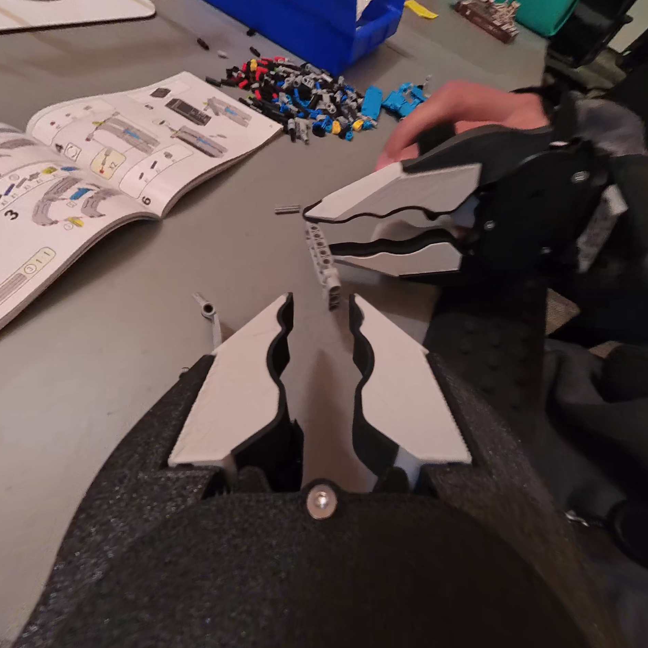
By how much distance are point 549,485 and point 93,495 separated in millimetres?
306

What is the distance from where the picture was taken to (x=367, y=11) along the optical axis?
46.5 centimetres

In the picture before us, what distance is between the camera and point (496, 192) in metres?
0.15

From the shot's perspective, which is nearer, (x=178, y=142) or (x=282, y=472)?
(x=282, y=472)

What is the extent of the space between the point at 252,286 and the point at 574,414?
29.8cm

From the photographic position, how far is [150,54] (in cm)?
31.4

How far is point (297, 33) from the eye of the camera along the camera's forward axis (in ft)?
1.24

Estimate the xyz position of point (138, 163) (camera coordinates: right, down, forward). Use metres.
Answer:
(-0.149, -0.129, 0.223)

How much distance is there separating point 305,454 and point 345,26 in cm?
49.0

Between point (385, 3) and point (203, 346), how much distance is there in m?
0.63

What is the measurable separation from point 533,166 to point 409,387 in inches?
5.58

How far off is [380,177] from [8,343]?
23.3 cm

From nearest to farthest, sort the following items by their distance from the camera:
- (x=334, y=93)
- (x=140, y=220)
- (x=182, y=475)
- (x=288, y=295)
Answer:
(x=182, y=475) → (x=288, y=295) → (x=140, y=220) → (x=334, y=93)

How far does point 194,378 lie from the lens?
0.275 feet

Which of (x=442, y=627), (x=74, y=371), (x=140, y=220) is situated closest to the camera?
(x=442, y=627)

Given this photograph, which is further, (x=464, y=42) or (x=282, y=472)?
(x=464, y=42)

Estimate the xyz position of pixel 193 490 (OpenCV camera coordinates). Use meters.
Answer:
(-0.027, 0.034, 0.057)

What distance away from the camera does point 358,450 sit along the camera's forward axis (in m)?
0.08

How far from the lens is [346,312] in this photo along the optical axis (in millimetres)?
228

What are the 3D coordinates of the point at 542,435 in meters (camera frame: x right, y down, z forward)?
(0.199, 0.101, 0.249)

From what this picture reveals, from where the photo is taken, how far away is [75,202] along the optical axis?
18.4cm

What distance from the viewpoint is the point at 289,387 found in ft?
0.62

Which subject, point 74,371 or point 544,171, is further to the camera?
point 74,371
